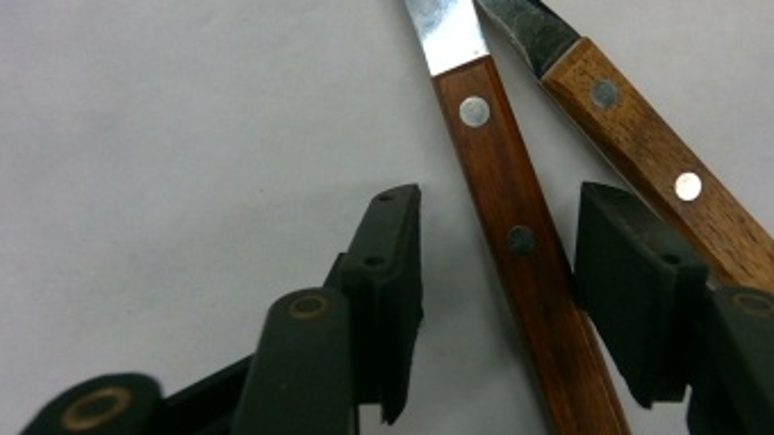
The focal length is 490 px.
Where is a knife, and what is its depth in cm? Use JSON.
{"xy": [586, 83], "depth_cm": 10.0}
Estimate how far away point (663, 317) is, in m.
0.07
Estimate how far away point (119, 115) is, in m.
0.10
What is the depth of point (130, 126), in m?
0.10
